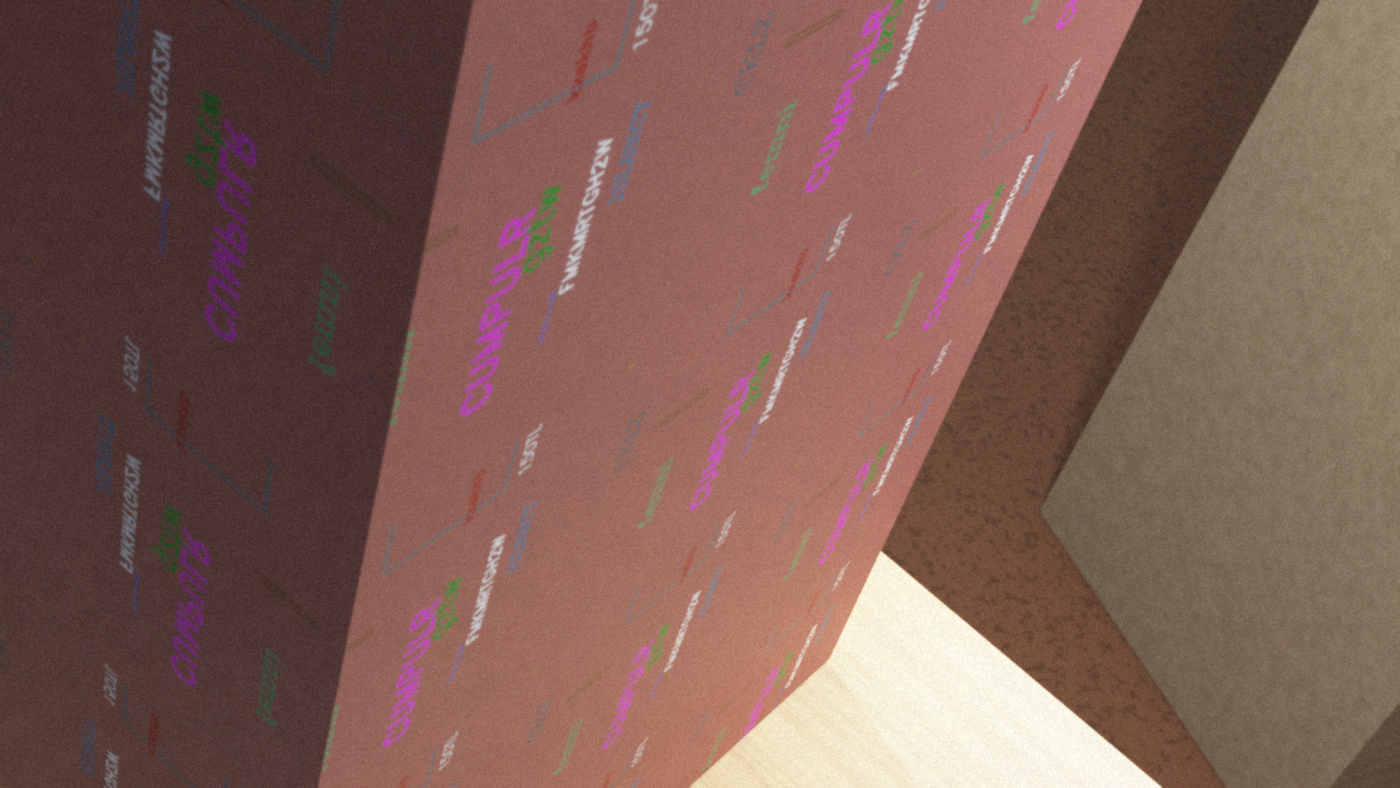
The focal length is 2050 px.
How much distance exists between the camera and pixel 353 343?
185 millimetres

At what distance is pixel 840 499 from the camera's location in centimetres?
33.7

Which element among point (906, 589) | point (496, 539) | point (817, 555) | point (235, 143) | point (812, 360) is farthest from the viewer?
point (906, 589)

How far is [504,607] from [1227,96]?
3.202 meters

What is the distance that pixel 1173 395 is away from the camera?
226.6 cm

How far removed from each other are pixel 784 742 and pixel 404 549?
0.647 feet

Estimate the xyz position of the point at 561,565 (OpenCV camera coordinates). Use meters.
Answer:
(-0.017, 0.021, 0.248)

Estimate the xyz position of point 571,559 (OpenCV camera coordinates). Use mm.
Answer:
(-16, 20, 250)

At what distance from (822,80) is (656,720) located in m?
0.142

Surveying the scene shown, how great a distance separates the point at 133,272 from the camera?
204 millimetres

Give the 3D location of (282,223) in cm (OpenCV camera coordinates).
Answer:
(-3.7, -1.5, 18.4)

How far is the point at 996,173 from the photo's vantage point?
0.292m

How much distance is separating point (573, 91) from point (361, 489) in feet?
0.149

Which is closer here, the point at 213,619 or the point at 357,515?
the point at 357,515

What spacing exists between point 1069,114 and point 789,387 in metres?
0.065

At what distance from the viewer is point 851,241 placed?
260mm

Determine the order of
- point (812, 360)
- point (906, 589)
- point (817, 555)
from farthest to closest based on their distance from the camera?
point (906, 589) → point (817, 555) → point (812, 360)

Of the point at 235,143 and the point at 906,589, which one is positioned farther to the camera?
the point at 906,589

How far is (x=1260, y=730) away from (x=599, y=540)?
209.3cm

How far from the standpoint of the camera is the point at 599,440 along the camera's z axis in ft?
0.763

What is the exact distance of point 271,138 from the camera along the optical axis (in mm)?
179

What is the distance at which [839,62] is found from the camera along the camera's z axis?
0.220 meters

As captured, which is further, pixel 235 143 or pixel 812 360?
pixel 812 360
